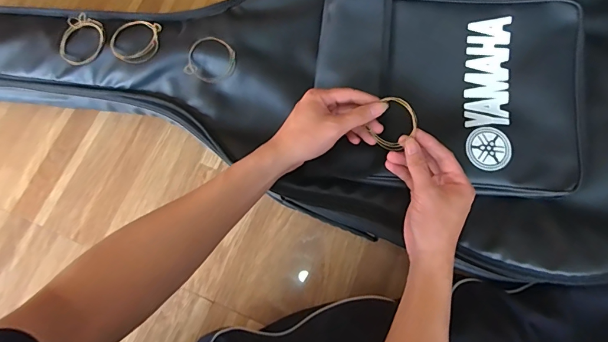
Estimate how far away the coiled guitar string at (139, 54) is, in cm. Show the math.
Endpoints: (109, 42), (159, 42)
Real span: about 6.6 cm
Span in the image = 159 - 109 = 50 px
Focal length: about 400 px
Depth = focal length * real span / span in the image = 400 * 6.6 / 50 = 52.8 cm
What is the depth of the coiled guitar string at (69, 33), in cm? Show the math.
Endpoints: (82, 12), (82, 66)
Real span: about 7.2 cm
Span in the image = 66 - 12 = 54 px
Depth = focal length * real span / span in the image = 400 * 7.2 / 54 = 53.3 cm
